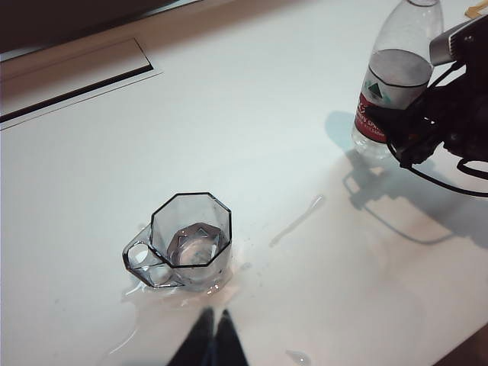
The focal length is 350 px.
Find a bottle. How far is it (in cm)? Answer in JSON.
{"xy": [399, 72], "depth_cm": 35.7}
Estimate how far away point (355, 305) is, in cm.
39.3
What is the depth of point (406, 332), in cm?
37.9
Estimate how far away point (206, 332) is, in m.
0.085
